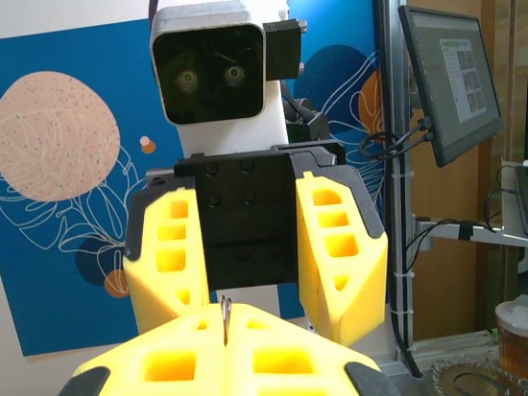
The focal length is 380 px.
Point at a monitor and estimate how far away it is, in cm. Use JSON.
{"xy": [445, 46], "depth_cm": 59.8}
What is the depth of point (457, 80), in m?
0.606
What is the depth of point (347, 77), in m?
0.686
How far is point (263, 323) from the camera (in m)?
0.081
